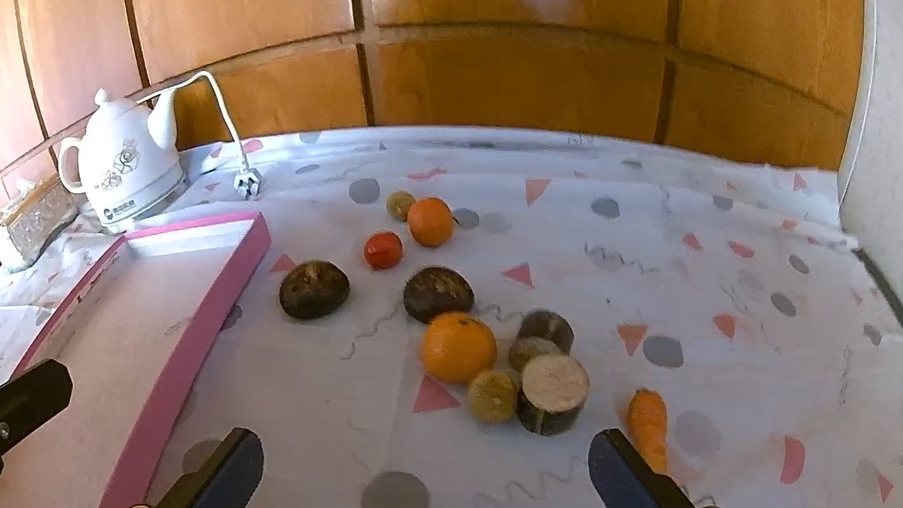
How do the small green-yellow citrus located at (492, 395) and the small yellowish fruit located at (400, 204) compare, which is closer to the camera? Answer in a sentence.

Checking the small green-yellow citrus located at (492, 395) against the small yellowish fruit located at (400, 204), the one with less depth is the small green-yellow citrus.

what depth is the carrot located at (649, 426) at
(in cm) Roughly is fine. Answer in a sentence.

The camera sees the carrot located at (649, 426) at a depth of 17 cm.

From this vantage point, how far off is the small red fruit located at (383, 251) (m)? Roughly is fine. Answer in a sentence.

The camera sees the small red fruit located at (383, 251) at a depth of 0.29 m.

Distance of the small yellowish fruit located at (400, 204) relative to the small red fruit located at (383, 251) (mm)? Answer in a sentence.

The small red fruit located at (383, 251) and the small yellowish fruit located at (400, 204) are 72 mm apart.

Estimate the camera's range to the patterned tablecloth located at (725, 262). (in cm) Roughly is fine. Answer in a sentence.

The patterned tablecloth located at (725, 262) sits 28 cm from the camera.

